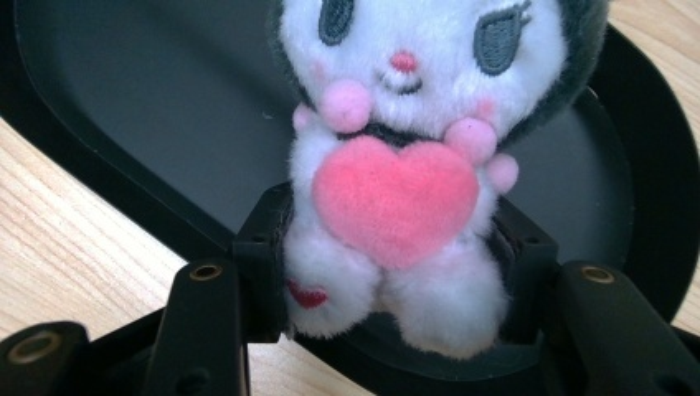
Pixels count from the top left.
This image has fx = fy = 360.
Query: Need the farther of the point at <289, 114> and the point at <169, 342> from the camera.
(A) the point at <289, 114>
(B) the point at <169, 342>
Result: A
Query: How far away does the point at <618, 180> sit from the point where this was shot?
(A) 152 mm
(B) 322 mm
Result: A
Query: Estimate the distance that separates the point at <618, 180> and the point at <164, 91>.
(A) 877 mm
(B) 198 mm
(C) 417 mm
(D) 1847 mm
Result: B
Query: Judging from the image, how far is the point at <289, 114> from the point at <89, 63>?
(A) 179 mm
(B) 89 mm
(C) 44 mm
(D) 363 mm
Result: B
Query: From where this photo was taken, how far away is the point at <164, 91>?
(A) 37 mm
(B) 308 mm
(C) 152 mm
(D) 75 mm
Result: C
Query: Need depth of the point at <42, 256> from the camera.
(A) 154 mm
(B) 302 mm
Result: A
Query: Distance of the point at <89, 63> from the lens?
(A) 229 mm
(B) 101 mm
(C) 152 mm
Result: C
